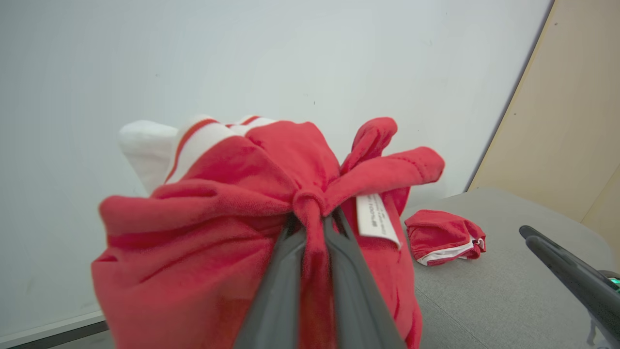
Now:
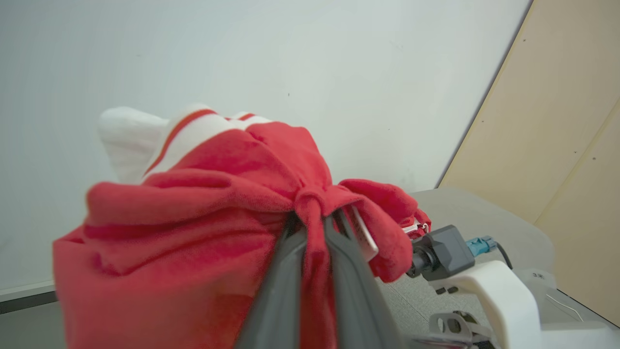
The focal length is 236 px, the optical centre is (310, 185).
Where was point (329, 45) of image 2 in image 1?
[354, 49]
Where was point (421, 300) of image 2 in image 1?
[490, 333]
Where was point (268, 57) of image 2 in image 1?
[292, 67]
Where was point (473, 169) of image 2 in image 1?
[506, 168]
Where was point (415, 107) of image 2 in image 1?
[443, 107]
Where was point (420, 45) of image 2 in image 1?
[447, 42]
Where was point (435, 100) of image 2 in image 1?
[463, 99]
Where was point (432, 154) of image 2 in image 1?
[461, 155]
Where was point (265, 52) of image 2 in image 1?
[289, 61]
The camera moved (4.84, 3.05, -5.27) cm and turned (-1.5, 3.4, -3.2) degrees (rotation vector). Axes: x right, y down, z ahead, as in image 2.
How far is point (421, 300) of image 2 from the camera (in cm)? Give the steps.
Match in image 1: (490, 333)
Lens distortion: too large to triangulate
Depth by eye ≈ 46.0 cm
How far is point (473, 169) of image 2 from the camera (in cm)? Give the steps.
Match in image 1: (506, 168)
Lens distortion: too large to triangulate
Depth by eye ≈ 149.5 cm
